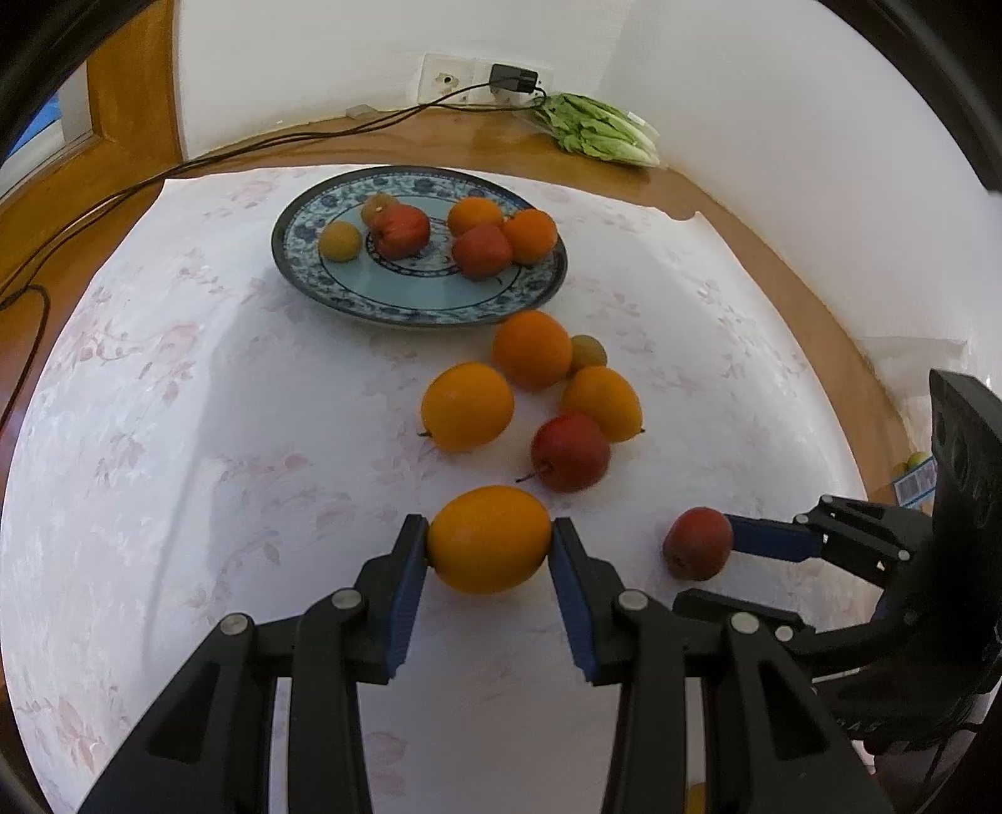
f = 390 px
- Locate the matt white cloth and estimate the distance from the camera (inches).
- (187,476), 5 in
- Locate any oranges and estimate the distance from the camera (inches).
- (467,406), 5 in
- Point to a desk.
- (768,266)
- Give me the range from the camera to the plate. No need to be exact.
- Somewhere near 7 in.
